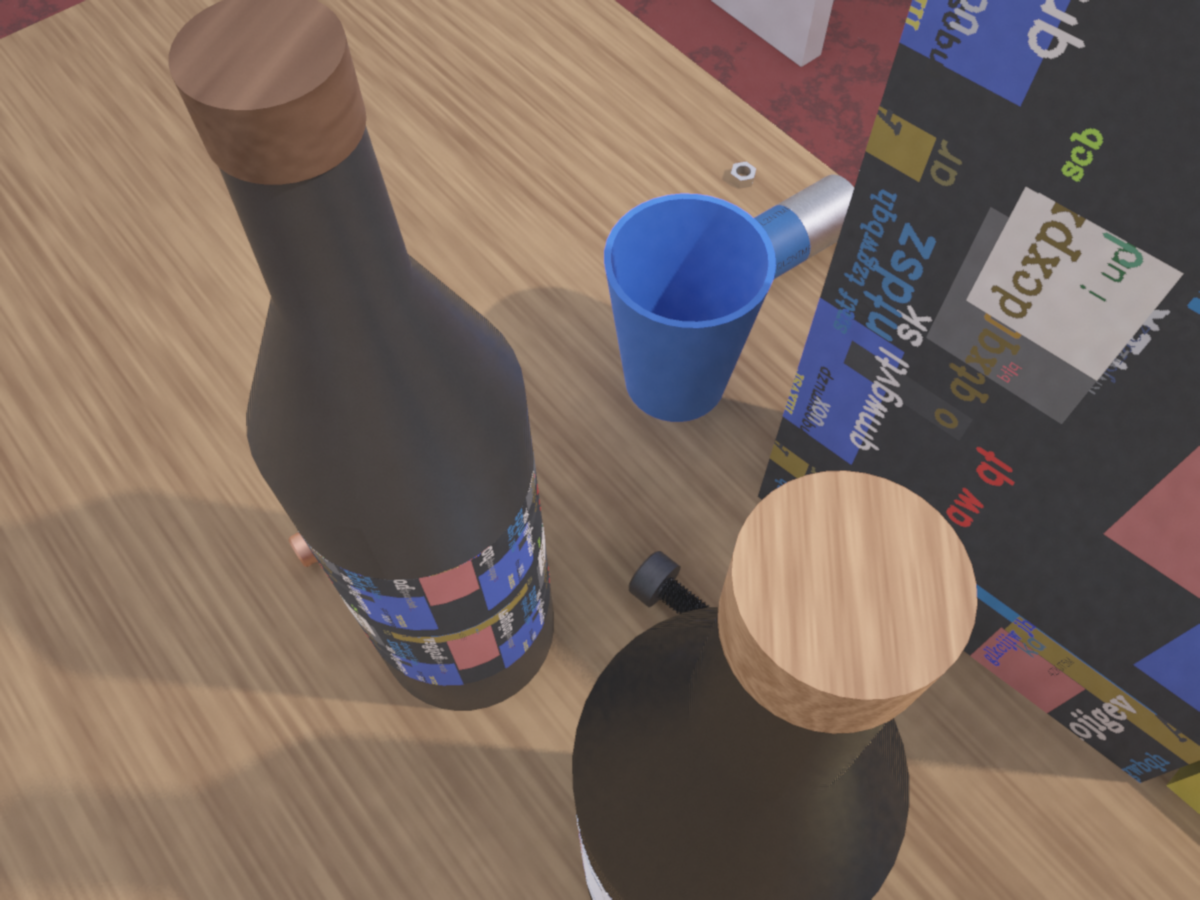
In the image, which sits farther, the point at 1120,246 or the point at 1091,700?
the point at 1091,700

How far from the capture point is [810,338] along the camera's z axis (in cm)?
34.8

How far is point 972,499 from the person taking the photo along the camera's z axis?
0.347 m

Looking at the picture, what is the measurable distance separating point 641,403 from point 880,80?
1476 millimetres

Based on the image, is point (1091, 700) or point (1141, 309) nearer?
point (1141, 309)

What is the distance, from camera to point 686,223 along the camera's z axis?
0.440 m

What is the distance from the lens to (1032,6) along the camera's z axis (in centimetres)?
21.2

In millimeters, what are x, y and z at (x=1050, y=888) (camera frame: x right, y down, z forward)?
(174, 169, 380)

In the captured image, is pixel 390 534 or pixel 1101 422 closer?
pixel 390 534

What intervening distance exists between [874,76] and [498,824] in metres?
1.650

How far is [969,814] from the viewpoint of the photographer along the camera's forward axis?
0.394 meters

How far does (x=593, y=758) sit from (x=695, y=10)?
1.840 meters

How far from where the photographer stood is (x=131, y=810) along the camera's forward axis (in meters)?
0.395

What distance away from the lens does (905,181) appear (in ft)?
0.883

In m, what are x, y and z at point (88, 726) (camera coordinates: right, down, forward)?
(-0.214, 0.115, 0.411)

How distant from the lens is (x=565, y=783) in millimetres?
400

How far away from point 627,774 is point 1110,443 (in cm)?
17.8
